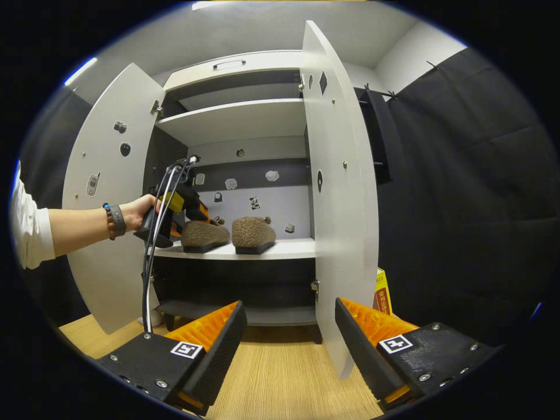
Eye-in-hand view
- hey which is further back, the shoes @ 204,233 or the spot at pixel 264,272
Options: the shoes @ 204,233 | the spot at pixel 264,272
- the spot at pixel 264,272
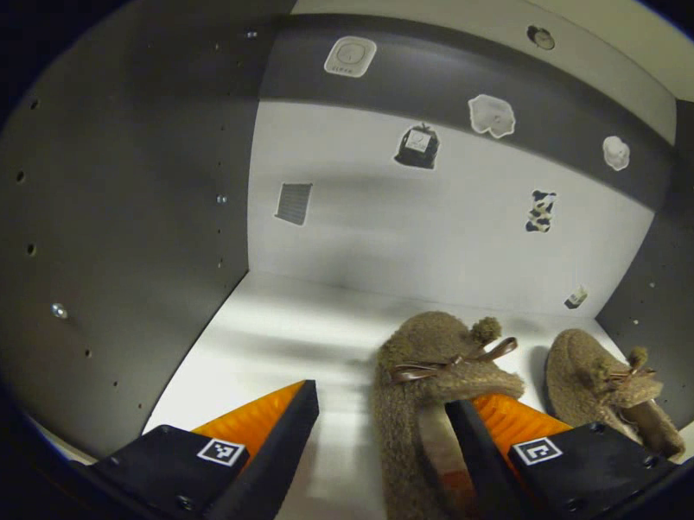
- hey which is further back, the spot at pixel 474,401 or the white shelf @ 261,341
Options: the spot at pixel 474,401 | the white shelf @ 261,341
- the white shelf @ 261,341
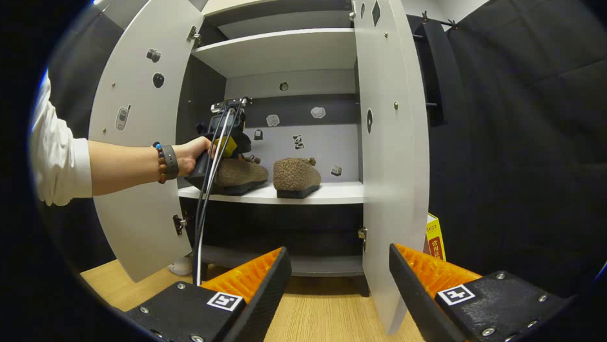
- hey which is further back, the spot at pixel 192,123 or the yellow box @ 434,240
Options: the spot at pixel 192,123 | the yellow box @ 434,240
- the spot at pixel 192,123
